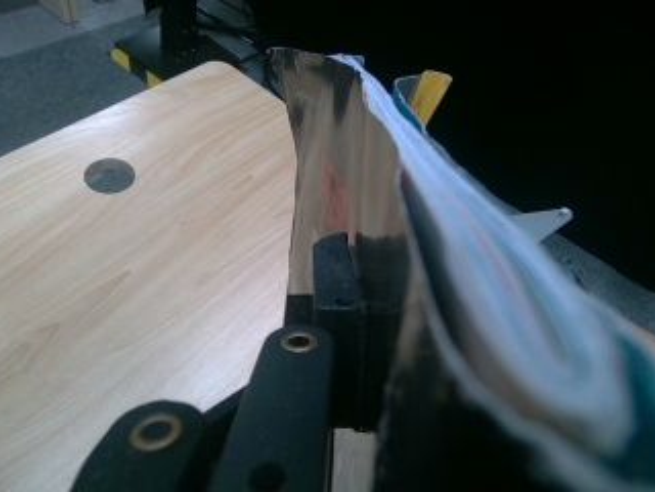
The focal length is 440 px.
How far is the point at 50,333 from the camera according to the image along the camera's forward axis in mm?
351

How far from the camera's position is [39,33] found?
4.590 feet

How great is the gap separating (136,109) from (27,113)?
936mm

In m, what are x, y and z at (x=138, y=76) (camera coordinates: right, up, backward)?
(-0.616, 0.549, -1.411)

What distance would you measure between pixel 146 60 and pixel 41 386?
1.344 metres

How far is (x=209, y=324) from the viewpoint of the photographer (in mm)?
393

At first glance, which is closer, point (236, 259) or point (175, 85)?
point (236, 259)

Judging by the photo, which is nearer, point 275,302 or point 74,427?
point 74,427

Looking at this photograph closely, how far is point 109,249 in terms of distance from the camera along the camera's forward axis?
16.05 inches

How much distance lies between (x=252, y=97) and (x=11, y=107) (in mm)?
1006

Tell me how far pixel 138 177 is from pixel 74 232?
0.091 m

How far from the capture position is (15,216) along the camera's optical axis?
39.9cm

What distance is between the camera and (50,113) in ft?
4.002

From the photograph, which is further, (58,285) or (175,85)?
(175,85)

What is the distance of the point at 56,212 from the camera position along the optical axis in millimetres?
414

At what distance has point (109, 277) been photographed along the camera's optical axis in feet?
1.284

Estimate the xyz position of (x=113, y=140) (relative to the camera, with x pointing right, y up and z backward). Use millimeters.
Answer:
(-238, 117, -482)
